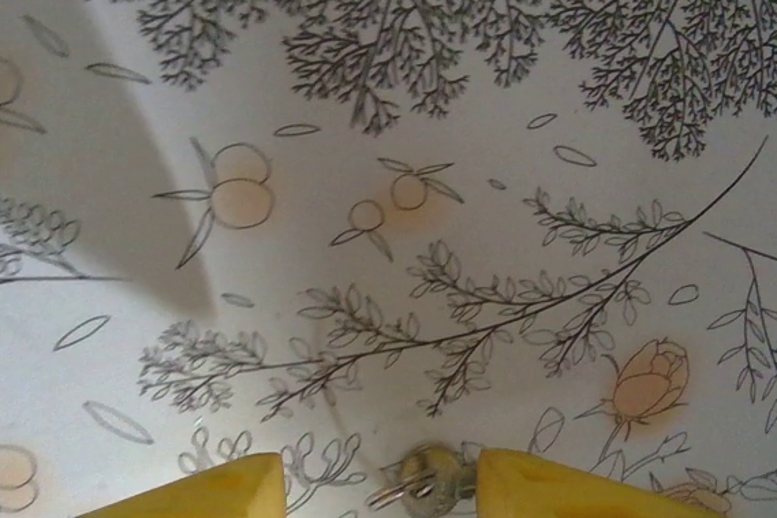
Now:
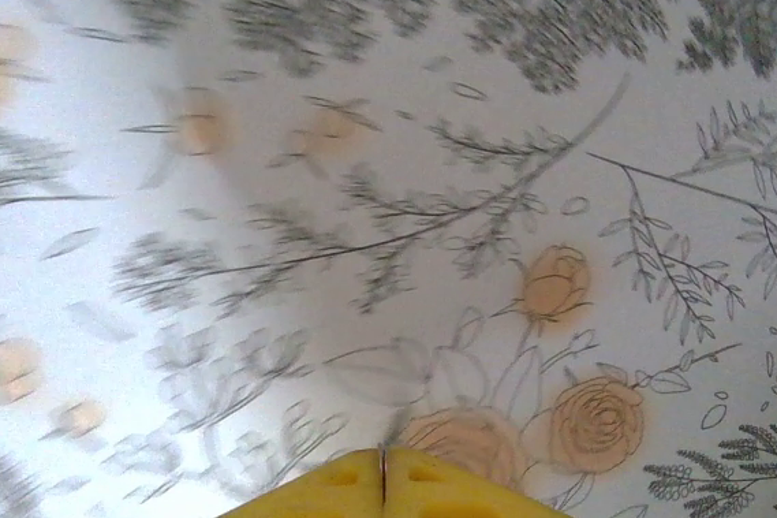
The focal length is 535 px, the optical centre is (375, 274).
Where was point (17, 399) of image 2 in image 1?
[17, 510]
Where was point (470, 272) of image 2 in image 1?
[555, 369]
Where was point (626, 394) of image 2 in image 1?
[713, 501]
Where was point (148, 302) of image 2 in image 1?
[172, 403]
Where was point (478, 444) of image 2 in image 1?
out of view
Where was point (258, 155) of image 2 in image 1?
[315, 229]
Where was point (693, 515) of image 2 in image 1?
out of view
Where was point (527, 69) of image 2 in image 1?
[648, 129]
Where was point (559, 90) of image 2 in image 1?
[682, 158]
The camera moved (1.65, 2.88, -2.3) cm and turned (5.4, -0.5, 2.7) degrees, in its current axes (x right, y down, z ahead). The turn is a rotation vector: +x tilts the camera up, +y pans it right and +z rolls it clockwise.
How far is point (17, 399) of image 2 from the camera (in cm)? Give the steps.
In image 1: (17, 510)
Lens distortion: small
Corrected for the turn = (17, 510) rotated by (-5.4, 0.5, -2.7) degrees = (19, 589)
Parallax in y = 589 - 399 = 190 px
Pixels from centre = 589 - 274 = 315 px
Depth = (focal length * move down - pixels from centre * move ahead) / parallax = (535 * 2.88 - 315 * (-2.3)) / 190 = (1540.8 - (-724.5)) / 190 = 2265.3 / 190 = 11.9 cm
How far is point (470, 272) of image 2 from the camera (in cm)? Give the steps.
In image 1: (555, 369)
Lens distortion: small
Corrected for the turn = (555, 369) rotated by (-5.4, 0.5, -2.7) degrees = (570, 413)
Parallax in y = 413 - 272 = 141 px
Pixels from centre = 413 - 274 = 139 px
Depth = (focal length * move down - pixels from centre * move ahead) / parallax = (535 * 2.88 - 139 * (-2.3)) / 141 = (1540.8 - (-319.7)) / 141 = 1860.5 / 141 = 13.2 cm
